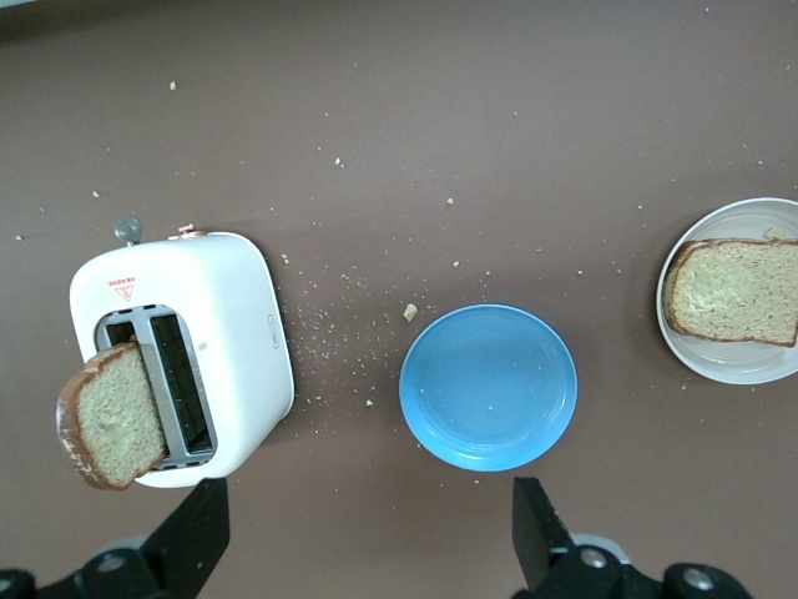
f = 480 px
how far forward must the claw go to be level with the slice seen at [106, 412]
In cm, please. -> The fingertips would come level with the slice seen at [106, 412] after a forward move of 21.5 cm.
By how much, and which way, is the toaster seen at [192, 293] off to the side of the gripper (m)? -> To be in line with the toaster seen at [192, 293], the fingertips should slide 0.167 m to the left.
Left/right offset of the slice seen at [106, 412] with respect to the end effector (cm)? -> To line the gripper up with the slice seen at [106, 412], it needs to move 22.7 cm to the left.
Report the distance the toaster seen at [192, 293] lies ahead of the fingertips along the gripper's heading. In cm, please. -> Measured along the approach axis, the fingertips are short of the toaster seen at [192, 293] by 24.5 cm.
